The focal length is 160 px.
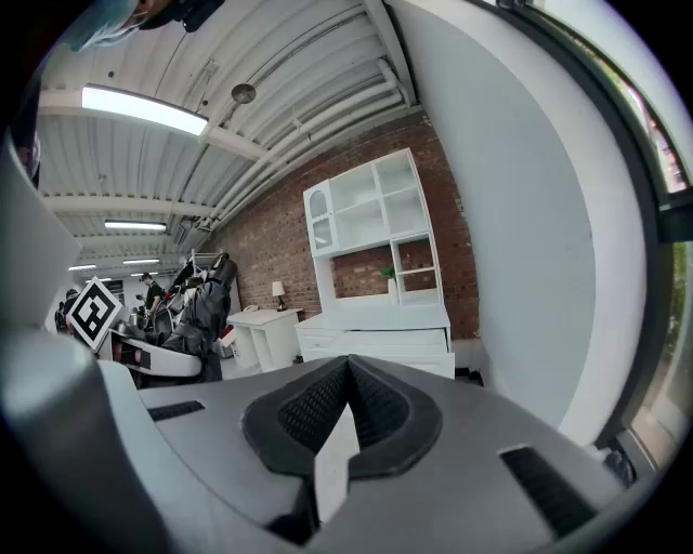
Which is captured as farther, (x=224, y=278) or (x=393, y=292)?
(x=393, y=292)

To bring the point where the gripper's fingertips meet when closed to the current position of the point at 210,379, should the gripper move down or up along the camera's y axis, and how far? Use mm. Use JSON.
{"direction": "down", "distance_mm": 89}

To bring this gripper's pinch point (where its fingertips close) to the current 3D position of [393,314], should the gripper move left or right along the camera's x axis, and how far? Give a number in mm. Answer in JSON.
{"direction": "right", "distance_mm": 316}

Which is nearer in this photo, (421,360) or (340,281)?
(421,360)

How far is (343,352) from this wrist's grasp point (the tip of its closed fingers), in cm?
67.4

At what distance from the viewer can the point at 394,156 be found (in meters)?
1.089

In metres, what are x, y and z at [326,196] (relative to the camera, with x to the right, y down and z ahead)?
(-0.184, -0.694, 1.357)

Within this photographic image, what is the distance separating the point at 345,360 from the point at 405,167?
5.242 feet

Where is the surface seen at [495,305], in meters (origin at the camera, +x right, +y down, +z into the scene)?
(0.909, 0.189, 0.796)

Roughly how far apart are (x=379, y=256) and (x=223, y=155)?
256.1cm

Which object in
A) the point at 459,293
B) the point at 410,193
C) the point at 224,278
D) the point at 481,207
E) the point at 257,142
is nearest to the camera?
the point at 224,278

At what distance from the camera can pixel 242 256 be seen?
105.20 inches

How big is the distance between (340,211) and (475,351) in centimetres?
167.7

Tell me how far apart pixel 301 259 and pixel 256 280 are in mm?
1102

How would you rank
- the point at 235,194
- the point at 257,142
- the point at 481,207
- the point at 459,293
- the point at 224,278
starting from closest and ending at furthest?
the point at 224,278 < the point at 481,207 < the point at 459,293 < the point at 257,142 < the point at 235,194

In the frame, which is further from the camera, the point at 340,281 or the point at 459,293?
the point at 340,281

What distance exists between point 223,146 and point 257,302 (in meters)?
2.298

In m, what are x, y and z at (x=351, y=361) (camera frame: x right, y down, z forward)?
(0.003, 0.056, 0.099)

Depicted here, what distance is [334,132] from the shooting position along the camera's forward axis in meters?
1.470

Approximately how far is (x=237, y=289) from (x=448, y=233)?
334.7cm

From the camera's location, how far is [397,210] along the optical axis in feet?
4.371

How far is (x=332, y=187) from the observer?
54.46 inches

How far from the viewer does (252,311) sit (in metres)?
2.376

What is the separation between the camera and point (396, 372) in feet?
0.261

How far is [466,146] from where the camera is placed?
68.9cm

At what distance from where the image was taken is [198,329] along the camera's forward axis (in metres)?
0.173

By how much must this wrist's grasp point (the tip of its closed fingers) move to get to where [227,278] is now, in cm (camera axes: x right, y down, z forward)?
(-19.5, -4.7, 13.5)
